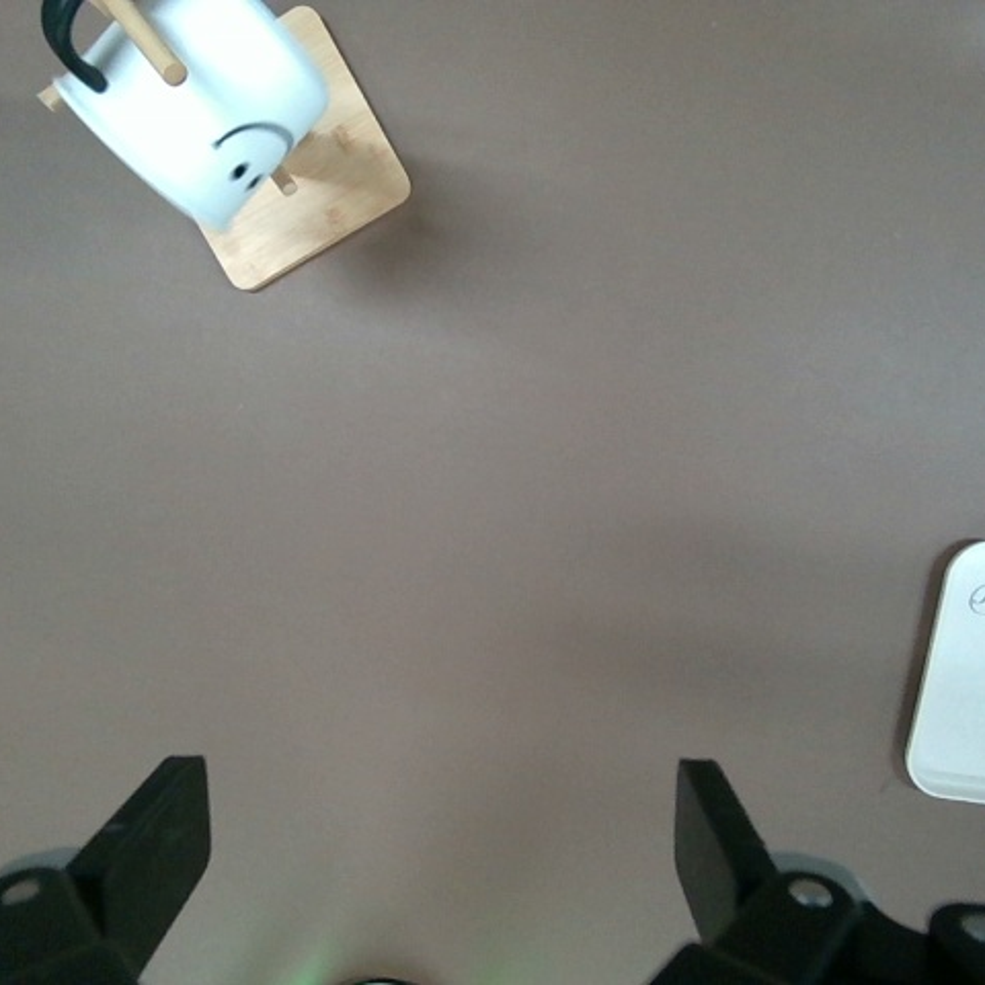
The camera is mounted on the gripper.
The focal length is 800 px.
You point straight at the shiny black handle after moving fifteen centimetres to the left and twenty-two centimetres up.
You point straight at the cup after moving eleven centimetres to the left and twenty centimetres up.
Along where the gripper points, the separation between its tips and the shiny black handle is seventeen centimetres.
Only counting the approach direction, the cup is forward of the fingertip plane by nineteen centimetres.
